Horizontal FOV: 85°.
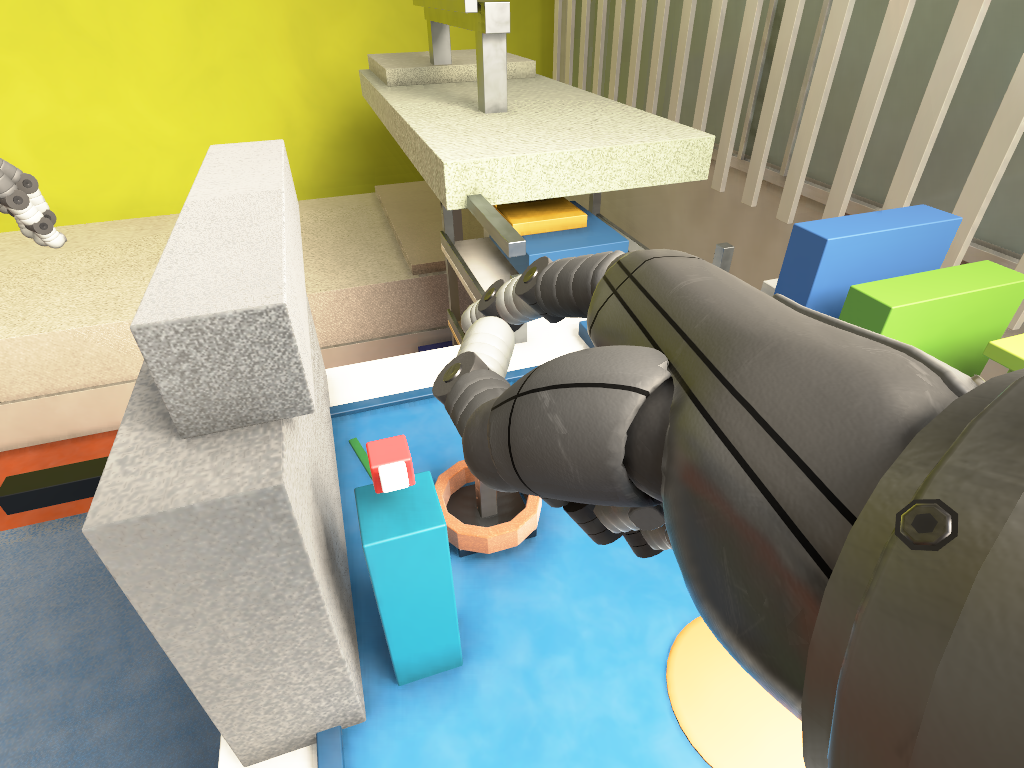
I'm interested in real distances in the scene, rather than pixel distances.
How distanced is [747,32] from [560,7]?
137.7cm

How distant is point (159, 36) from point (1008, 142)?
2.99 meters

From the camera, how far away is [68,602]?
80.8 cm

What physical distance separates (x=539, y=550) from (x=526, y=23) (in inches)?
118.16

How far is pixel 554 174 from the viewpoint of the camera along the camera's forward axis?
3.638ft

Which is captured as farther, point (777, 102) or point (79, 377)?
point (79, 377)

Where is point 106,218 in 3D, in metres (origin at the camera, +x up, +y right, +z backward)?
(0.803, -1.968, -2.737)

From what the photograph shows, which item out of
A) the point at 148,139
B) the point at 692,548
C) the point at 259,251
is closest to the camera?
the point at 692,548

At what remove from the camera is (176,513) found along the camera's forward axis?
11.88 inches

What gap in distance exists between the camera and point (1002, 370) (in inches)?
48.37

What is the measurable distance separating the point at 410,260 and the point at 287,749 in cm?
180.4

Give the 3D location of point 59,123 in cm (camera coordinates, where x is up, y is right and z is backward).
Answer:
(114.7, -199.2, -248.3)

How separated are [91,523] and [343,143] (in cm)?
297.3

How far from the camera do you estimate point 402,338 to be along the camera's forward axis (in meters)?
2.16

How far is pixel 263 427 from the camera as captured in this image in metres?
0.35

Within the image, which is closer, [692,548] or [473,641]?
[692,548]

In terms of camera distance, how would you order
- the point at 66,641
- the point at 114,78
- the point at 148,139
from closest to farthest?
the point at 66,641 < the point at 114,78 < the point at 148,139

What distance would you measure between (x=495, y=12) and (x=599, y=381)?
144.3cm

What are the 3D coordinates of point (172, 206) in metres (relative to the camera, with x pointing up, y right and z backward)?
(0.881, -1.684, -2.798)

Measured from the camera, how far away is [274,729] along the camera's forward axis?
1.448 feet

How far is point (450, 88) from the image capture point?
1741 millimetres

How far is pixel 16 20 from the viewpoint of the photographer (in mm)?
2264

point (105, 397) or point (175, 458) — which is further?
point (105, 397)
